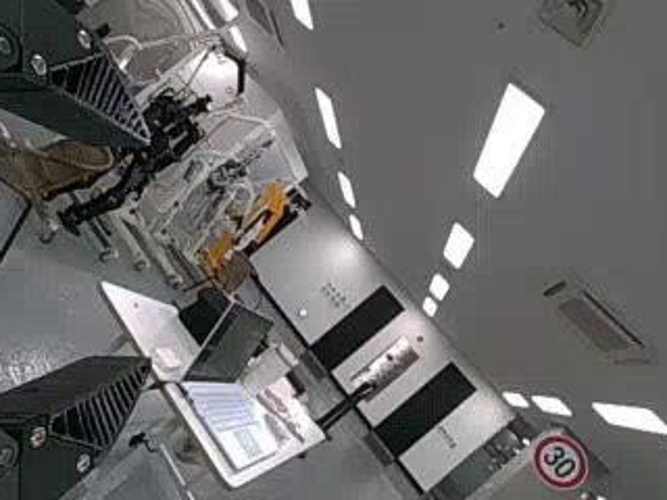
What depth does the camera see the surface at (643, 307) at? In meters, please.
3.21 meters
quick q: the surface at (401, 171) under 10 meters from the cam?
yes
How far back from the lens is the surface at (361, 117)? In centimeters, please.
510 centimeters
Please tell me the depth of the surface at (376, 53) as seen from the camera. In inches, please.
150 inches
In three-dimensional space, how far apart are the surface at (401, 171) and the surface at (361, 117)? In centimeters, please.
76 centimeters
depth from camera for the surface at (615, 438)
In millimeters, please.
5497 millimeters
